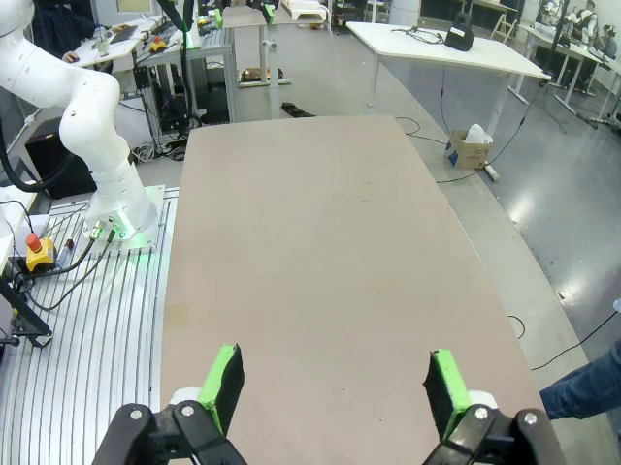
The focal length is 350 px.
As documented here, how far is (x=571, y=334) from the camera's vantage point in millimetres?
1431

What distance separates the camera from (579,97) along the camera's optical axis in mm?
3785

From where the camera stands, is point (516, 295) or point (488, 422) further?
point (516, 295)

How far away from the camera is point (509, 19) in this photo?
5169 millimetres

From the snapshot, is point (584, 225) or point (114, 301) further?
point (584, 225)

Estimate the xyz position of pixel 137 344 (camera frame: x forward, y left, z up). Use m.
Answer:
(0.647, 0.363, -0.210)

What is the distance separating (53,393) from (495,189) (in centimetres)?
254.6

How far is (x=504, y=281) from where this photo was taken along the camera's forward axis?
1657 millimetres

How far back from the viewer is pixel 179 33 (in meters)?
1.862

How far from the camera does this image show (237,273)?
606mm

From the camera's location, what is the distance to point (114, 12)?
2.340m

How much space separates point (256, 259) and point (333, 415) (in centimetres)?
30.8

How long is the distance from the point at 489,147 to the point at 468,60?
0.866 m

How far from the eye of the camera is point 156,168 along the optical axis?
2.176 metres

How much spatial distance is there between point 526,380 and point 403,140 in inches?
26.44

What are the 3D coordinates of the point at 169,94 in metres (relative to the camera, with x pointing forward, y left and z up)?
(2.355, 1.087, 1.166)

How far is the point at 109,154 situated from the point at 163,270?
0.301 metres

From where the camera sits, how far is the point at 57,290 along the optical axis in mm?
715

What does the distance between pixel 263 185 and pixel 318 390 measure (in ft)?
1.525

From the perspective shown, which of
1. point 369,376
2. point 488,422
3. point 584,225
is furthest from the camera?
point 584,225

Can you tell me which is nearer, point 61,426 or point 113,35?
point 61,426

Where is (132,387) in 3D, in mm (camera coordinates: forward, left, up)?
(585, 352, -285)

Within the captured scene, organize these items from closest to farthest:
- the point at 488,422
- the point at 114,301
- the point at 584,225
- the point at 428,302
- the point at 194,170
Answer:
the point at 488,422 < the point at 428,302 < the point at 114,301 < the point at 194,170 < the point at 584,225
